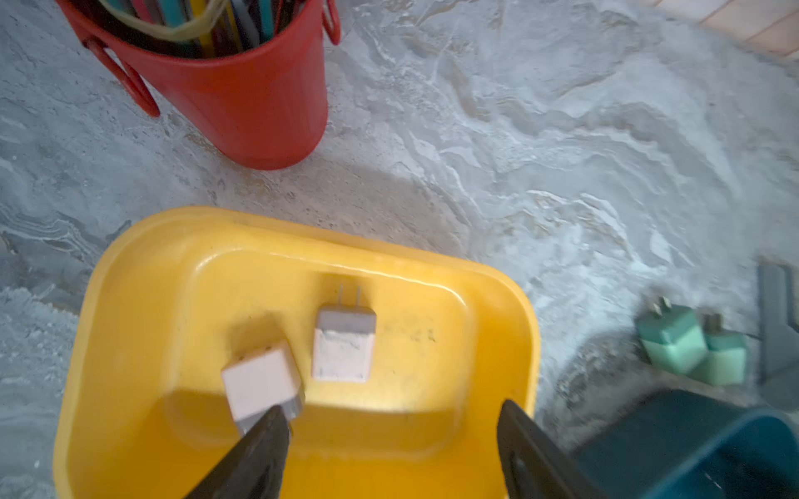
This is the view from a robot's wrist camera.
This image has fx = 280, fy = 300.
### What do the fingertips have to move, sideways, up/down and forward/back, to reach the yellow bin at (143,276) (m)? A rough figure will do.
0.14 left, then 0.01 up, then 0.07 forward

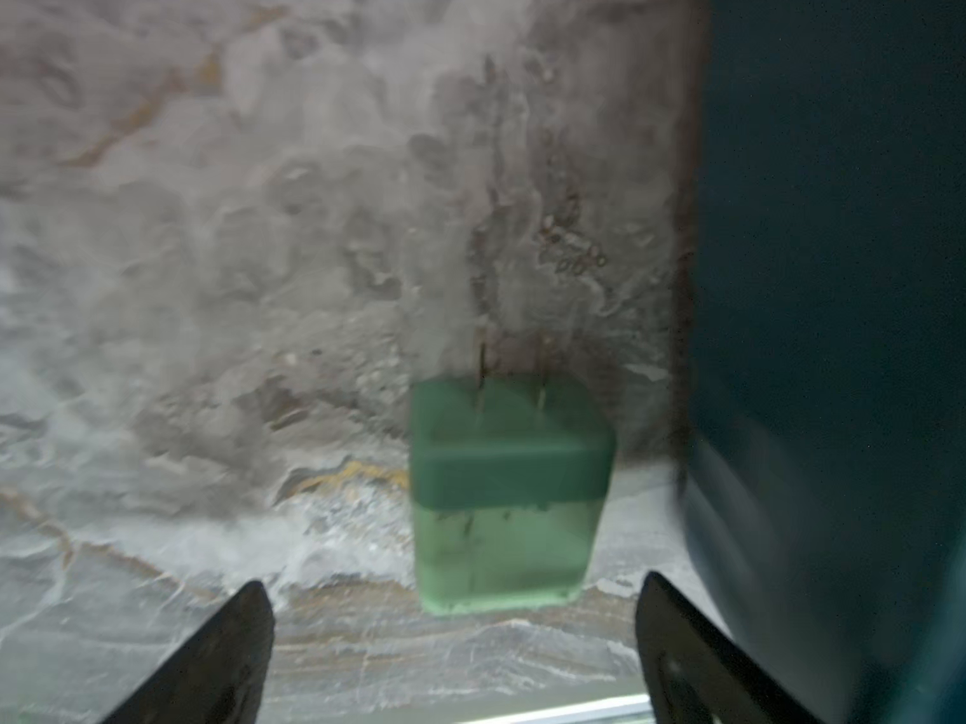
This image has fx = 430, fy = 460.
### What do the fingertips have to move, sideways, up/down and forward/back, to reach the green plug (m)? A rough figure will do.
0.01 right, then 0.03 up, then 0.00 back

